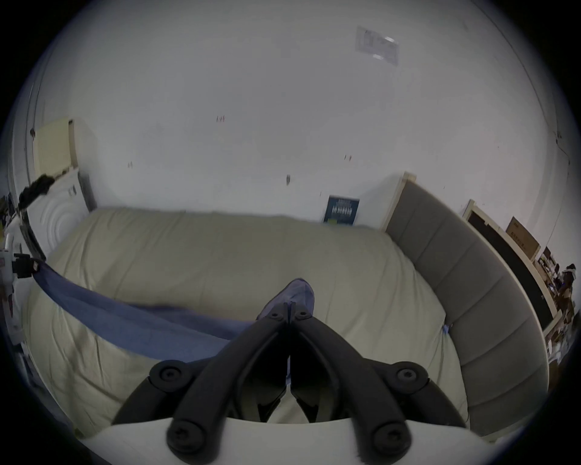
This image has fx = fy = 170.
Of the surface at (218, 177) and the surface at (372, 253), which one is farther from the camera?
The surface at (218, 177) is more distant.
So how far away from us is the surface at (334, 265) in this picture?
Estimated at 0.605 m.
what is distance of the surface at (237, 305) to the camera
It's 0.433 m away.
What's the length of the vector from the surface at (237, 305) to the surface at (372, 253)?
0.565 m or so.
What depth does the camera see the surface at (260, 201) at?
About 0.886 m from the camera.
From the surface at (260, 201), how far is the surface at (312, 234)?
I get 0.330 m.
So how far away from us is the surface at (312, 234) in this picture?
It's about 0.771 m away.
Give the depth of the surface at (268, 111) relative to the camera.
The surface at (268, 111) sits about 0.630 m away.
